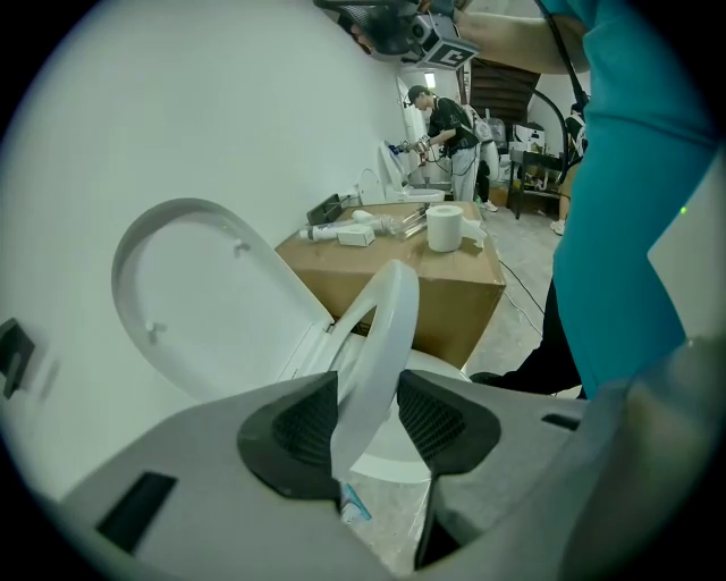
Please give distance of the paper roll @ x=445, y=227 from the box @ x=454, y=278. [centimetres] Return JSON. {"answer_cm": 14.4}
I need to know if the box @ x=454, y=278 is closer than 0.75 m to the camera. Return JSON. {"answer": true}
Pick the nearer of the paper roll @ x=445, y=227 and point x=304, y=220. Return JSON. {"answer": "paper roll @ x=445, y=227"}
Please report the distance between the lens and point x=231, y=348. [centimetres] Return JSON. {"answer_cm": 32.6}
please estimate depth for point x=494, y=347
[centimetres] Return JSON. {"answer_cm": 76.5}
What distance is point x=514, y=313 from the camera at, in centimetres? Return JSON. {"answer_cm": 85.9}
